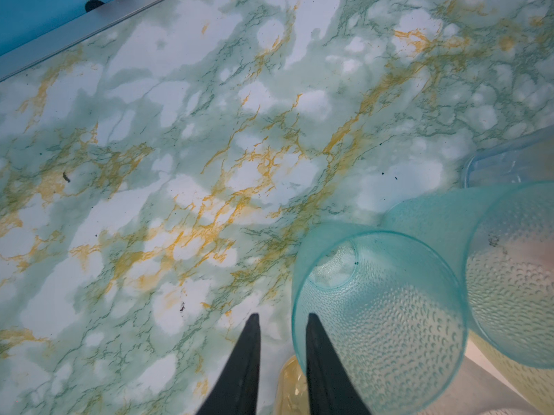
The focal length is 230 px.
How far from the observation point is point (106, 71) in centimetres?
21.4

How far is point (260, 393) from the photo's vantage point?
0.226 metres

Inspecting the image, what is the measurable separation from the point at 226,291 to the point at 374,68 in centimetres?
23.9

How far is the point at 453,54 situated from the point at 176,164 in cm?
27.9

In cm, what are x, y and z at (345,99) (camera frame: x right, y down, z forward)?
(6.4, -9.6, 21.3)

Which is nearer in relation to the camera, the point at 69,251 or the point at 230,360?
the point at 230,360

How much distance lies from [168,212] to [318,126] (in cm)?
15.9

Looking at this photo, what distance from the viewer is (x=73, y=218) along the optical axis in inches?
8.68

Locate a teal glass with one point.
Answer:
(381, 323)

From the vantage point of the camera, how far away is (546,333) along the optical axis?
0.109 meters

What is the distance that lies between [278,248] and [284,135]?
99 mm

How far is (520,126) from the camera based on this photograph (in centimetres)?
21.2

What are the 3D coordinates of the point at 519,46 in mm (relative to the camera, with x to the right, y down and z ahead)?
(233, -145, 209)

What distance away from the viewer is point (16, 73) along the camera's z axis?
21.8 centimetres

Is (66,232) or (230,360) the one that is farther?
(66,232)

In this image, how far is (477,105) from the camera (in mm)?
212

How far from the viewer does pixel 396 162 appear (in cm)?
21.5

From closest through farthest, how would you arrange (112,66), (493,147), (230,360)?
(230,360)
(493,147)
(112,66)
